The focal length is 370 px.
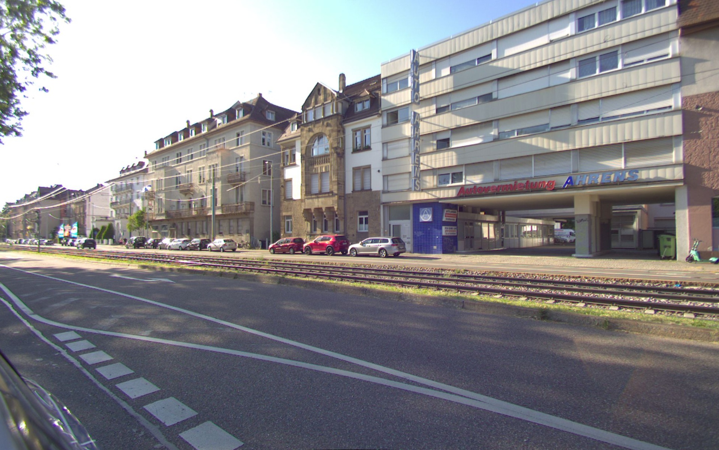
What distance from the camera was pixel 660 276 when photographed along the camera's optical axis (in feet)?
42.3

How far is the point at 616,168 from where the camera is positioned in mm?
21248

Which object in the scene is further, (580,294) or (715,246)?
(715,246)

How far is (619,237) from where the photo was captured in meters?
36.2

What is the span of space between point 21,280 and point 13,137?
18633 millimetres

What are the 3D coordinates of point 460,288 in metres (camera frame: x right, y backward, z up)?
(3.10, -10.93, -1.84)

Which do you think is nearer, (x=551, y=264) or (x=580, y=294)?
(x=580, y=294)

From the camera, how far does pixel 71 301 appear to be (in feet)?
26.5

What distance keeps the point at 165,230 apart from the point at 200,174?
45.7 feet

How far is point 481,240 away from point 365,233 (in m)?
10.7

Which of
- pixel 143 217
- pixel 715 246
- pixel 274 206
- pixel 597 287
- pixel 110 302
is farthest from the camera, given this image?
pixel 143 217

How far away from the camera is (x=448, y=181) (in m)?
30.4

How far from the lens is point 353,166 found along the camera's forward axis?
3458 cm

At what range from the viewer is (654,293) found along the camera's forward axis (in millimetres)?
9315

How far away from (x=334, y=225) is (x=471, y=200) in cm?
1359

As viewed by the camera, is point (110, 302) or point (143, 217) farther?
point (143, 217)

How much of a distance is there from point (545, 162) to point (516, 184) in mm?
2070

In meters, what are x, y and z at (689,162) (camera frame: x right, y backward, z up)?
(17.35, -19.35, 3.07)

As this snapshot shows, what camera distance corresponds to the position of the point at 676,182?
19.4m

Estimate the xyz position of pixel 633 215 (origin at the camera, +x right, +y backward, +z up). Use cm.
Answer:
(2653, -3551, 80)

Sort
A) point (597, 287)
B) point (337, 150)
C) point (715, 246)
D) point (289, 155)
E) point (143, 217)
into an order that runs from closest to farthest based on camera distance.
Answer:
point (597, 287)
point (715, 246)
point (337, 150)
point (289, 155)
point (143, 217)

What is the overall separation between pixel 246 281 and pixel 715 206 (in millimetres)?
23083

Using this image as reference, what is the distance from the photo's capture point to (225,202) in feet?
160
